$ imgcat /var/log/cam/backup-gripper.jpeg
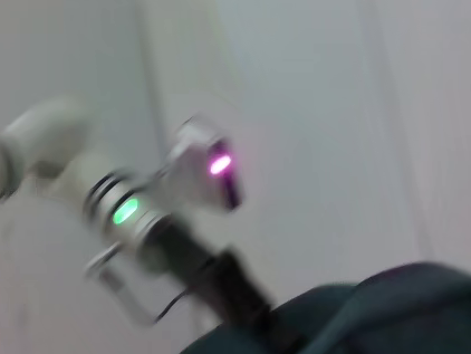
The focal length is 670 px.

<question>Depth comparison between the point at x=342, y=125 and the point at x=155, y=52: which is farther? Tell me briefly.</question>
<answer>I'd go with the point at x=155, y=52.</answer>
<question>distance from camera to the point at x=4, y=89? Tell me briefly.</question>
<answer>It's about 1.100 meters away.</answer>
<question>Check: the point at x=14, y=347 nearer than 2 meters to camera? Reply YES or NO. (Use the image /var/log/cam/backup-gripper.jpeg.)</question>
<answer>YES.</answer>
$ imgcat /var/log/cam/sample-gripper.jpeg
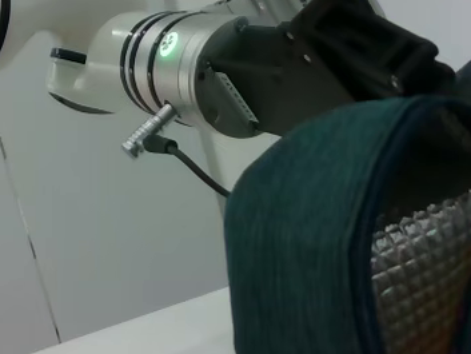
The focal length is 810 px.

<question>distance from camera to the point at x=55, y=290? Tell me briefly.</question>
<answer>1.444 meters.</answer>
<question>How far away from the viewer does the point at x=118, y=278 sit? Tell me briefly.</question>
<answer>Looks like 1.469 meters.</answer>
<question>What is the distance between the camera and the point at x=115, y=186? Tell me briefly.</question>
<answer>That's 1.433 meters.</answer>
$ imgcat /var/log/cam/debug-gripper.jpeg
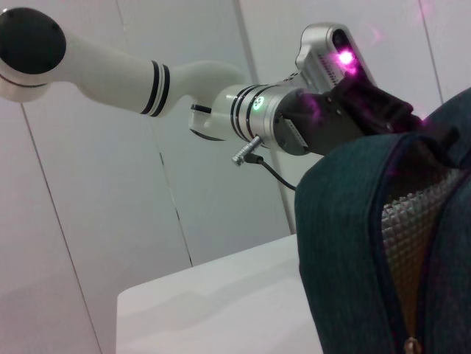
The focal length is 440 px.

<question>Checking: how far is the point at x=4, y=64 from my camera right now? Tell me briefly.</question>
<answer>It's 0.395 meters away.</answer>
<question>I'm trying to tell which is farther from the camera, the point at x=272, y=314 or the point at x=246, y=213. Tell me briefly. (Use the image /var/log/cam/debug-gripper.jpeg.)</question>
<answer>The point at x=246, y=213, I'd say.</answer>
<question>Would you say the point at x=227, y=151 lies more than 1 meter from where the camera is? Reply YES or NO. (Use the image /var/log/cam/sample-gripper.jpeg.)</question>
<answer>YES.</answer>
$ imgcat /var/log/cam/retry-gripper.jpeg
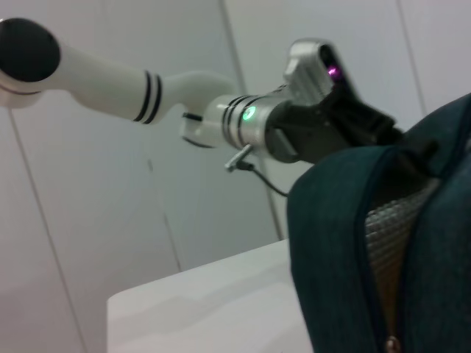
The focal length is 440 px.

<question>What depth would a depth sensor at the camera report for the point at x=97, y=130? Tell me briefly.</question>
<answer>I'd estimate 1.403 meters.</answer>
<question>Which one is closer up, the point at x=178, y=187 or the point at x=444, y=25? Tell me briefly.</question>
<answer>The point at x=444, y=25 is in front.</answer>
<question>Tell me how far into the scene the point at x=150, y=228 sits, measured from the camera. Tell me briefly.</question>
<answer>I'd estimate 1.461 meters.</answer>
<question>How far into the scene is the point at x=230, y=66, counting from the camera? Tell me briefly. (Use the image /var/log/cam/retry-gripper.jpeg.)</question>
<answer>The point at x=230, y=66 sits about 1.398 meters away.</answer>
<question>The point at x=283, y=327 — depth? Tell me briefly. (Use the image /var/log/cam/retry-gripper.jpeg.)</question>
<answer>Its depth is about 0.485 meters.</answer>
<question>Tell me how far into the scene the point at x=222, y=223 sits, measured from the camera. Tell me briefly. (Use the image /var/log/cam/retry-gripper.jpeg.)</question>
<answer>Looks like 1.488 meters.</answer>
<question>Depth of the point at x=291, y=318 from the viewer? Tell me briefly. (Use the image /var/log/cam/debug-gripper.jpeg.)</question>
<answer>The camera is 0.489 meters from the point at x=291, y=318.</answer>
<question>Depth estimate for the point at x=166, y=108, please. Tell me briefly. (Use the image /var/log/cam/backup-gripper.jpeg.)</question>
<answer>Approximately 1.145 meters.</answer>
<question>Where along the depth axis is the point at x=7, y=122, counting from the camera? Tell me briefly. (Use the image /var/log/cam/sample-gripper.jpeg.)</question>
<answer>1.385 meters, roughly.</answer>
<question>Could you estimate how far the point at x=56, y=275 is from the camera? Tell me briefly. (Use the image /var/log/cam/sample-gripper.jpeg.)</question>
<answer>1.442 meters or so.</answer>
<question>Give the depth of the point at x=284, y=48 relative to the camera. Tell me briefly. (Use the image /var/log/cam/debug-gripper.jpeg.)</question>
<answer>The point at x=284, y=48 sits about 1.128 meters away.</answer>
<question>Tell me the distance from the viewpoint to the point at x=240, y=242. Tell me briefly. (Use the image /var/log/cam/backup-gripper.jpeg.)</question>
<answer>I'd estimate 1.021 meters.</answer>
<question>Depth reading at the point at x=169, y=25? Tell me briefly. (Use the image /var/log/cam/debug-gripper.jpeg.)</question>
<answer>Approximately 1.357 meters.</answer>
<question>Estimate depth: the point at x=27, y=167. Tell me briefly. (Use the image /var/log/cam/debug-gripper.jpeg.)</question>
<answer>1.401 meters, roughly.</answer>
